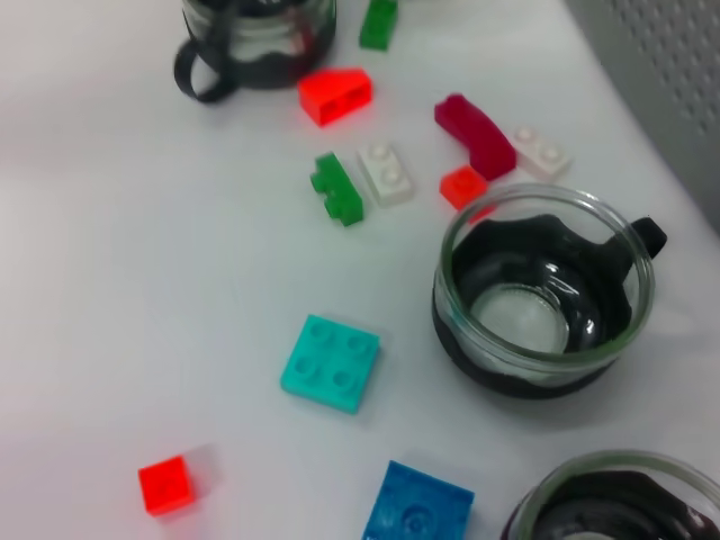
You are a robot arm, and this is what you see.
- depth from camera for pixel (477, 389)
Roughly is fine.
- 27 cm
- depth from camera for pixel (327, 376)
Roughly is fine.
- 26 cm
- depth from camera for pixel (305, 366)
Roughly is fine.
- 27 cm
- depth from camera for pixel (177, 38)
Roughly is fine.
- 37 cm
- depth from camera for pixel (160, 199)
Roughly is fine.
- 32 cm
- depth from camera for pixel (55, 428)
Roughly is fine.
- 26 cm
